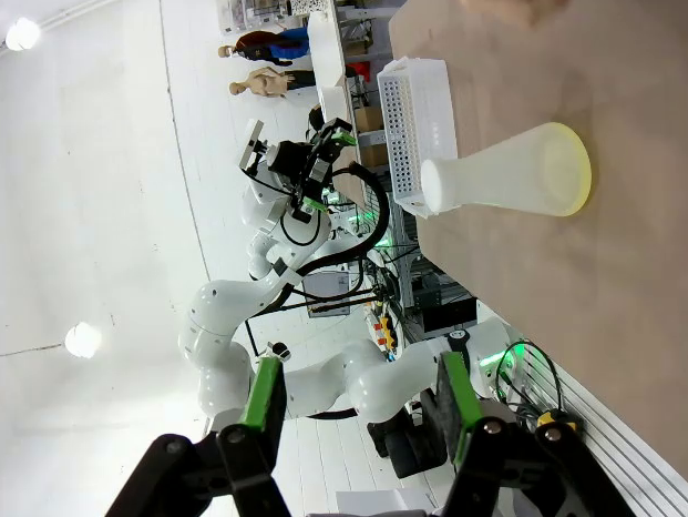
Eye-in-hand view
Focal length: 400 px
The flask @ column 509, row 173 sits 13.0 in from the camera.
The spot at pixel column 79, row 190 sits 143.7 in from the camera.
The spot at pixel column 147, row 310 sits 165.9 in from the camera.
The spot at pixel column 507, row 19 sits 16.5 in from the camera.
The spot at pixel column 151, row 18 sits 130.6 in from the camera.
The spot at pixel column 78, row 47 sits 125.7 in from the camera.
